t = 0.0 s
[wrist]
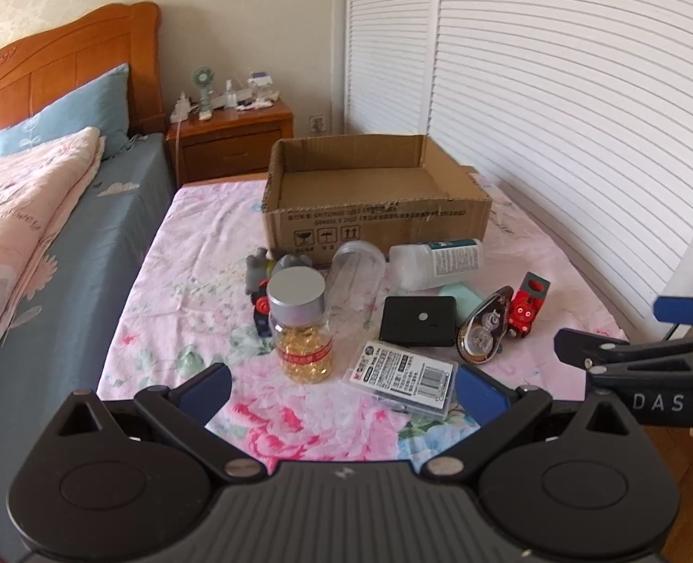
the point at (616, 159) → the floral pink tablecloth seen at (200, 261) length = 63 centimetres
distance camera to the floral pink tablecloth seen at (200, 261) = 39 centimetres
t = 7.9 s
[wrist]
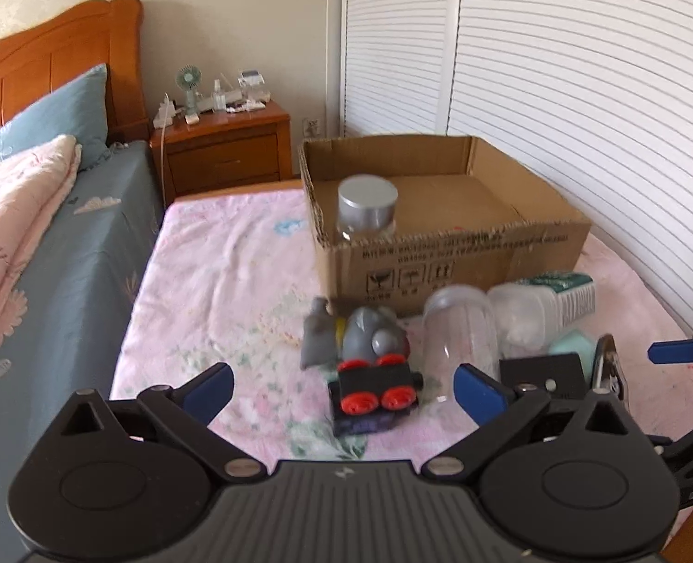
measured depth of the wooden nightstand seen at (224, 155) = 103 centimetres
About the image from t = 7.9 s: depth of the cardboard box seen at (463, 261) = 25 centimetres
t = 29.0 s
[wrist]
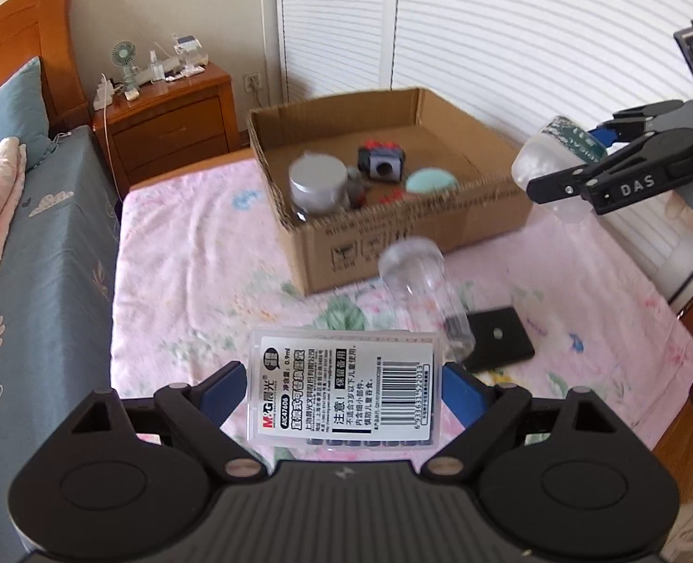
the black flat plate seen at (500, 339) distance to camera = 25 centimetres
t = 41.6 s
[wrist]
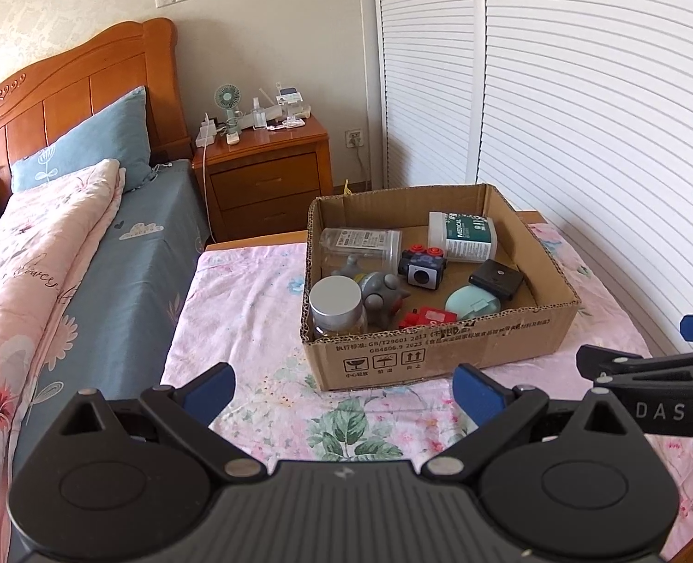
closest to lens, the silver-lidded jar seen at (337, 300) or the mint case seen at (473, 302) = the silver-lidded jar
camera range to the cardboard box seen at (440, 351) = 28 centimetres
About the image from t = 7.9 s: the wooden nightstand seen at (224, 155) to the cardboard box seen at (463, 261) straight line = 101 centimetres
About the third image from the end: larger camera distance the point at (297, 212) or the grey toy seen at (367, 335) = the point at (297, 212)
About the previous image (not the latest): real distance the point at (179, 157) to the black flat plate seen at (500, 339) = 114 centimetres
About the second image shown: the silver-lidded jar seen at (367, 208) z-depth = 21 centimetres
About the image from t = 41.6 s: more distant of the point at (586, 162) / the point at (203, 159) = the point at (203, 159)
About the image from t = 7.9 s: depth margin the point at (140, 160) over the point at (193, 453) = 80 centimetres
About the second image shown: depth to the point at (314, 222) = 25 centimetres
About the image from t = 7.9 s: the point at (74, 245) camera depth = 51 centimetres
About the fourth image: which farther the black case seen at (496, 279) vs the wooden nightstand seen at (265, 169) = the wooden nightstand
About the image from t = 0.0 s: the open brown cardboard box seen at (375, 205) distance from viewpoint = 34 centimetres
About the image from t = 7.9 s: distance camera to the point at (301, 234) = 37 centimetres
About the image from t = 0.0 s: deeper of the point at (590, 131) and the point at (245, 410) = the point at (590, 131)
